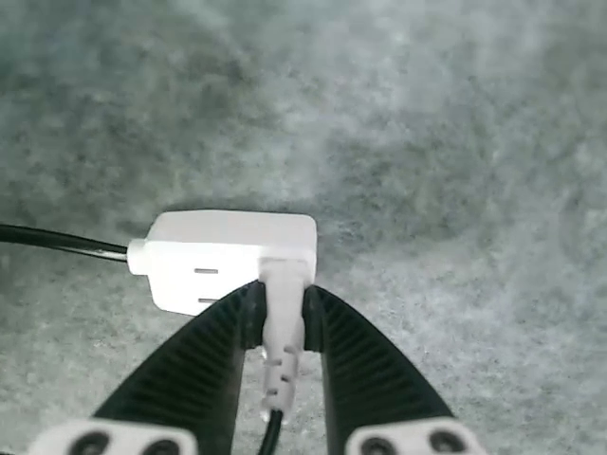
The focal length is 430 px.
What's the range from the camera to the white two-prong plug at (283, 289)? Round it.

about 12cm

Based on this photo, what's the distance between the white two-prong plug at (283, 289) and the white outlet socket at (226, 254)? Round it.

about 2cm

Is it more than 6cm from the camera to the white outlet socket at (226, 254)?

yes

